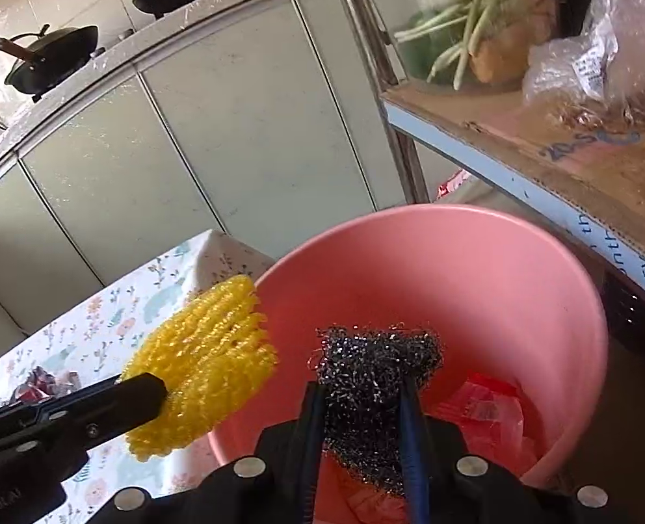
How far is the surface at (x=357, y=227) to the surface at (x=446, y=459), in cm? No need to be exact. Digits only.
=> 22
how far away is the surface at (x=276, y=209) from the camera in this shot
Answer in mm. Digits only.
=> 1033
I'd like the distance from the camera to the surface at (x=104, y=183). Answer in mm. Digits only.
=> 884
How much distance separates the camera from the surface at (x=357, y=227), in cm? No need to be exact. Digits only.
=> 28
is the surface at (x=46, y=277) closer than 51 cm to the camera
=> No
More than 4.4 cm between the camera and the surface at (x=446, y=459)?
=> Yes
